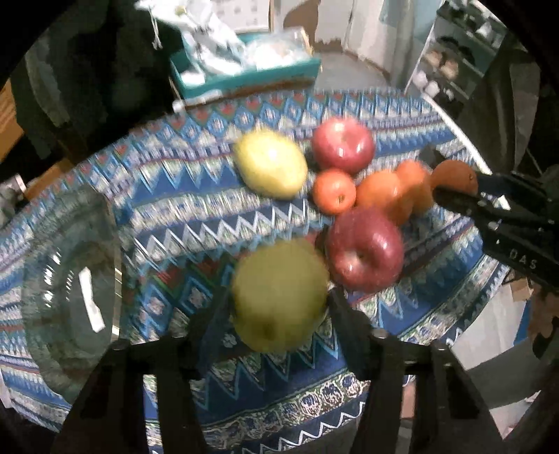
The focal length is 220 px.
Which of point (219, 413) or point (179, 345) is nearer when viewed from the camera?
point (179, 345)

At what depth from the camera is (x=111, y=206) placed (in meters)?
0.207

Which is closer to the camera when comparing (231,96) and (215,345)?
(215,345)

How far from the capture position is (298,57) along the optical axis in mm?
400

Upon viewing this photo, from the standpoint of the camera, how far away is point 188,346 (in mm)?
68

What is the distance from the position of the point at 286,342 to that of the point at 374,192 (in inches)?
6.02

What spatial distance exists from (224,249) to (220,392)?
125 mm

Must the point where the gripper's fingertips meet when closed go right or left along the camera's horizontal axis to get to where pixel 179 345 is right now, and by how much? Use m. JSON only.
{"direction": "left", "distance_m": 0.037}

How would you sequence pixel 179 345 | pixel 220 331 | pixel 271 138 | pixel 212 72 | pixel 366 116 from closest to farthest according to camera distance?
pixel 179 345
pixel 220 331
pixel 271 138
pixel 366 116
pixel 212 72

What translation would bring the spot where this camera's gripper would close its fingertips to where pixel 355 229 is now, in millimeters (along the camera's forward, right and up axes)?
(24, 59, 39)

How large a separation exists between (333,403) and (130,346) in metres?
0.156

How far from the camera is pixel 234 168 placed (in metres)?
0.232

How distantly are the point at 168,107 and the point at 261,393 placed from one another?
0.810m

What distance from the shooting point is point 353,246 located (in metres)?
0.156

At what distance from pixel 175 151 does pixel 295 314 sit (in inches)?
8.55

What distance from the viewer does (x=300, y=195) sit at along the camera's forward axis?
0.231 metres

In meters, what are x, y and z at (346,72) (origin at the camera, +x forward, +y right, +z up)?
(1.089, 0.464, 1.105)

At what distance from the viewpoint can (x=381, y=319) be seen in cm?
17.5

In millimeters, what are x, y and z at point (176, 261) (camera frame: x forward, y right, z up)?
(171, -88, -23)

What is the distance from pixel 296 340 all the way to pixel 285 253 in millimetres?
53

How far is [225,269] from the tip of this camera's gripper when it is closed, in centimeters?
6.9

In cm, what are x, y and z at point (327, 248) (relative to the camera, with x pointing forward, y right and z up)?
(17.7, 4.1, -1.1)

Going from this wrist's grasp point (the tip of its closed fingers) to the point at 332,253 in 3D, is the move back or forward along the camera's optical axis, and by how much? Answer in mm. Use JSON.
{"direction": "forward", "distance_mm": 39}

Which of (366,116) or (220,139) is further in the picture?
(366,116)

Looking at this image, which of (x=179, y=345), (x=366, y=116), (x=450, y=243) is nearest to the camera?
(x=179, y=345)

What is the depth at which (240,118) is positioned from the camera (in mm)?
255

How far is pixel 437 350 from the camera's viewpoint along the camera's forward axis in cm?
5.7
